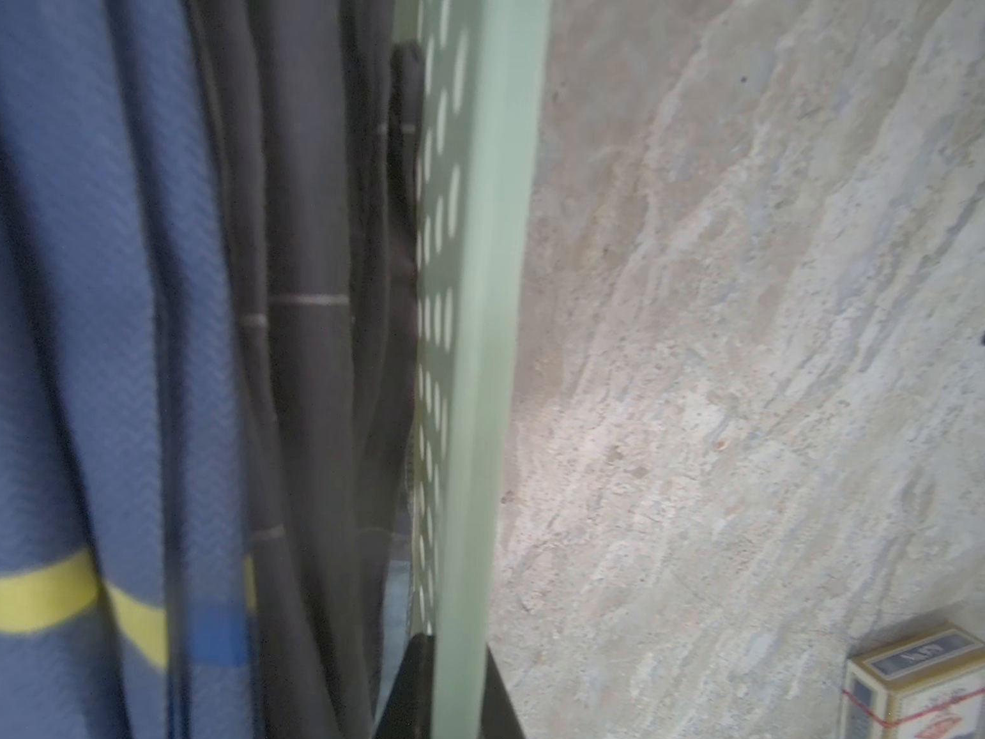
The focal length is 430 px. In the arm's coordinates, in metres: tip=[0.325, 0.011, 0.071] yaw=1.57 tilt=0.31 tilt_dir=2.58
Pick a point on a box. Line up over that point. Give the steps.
Box: pixel (918, 704)
Spot straight below the gripper: (425, 510)
Gap right in the picture ~ 0.230 m
Gap up in the picture ~ -0.103 m
Picture right, in the arm's axes = (cos(yaw), sin(yaw)) = (cos(1.57), sin(1.57)) = (0.001, 1.000)
Picture up, in the arm's axes = (-sin(yaw), cos(yaw)) = (-1.000, 0.001)
Move = gap right * picture right + gap up * picture up = 0.230 * (0.001, 1.000) + (-0.103) * (-1.000, 0.001) = (0.103, 0.230) m
Target = tip + move = (0.325, 0.011) + (0.103, 0.230) = (0.428, 0.241) m
Length of the move = sqrt(0.103**2 + 0.230**2) = 0.252 m
Lined up to begin with (within 0.02 m)? 0.252 >= 0.02, so no
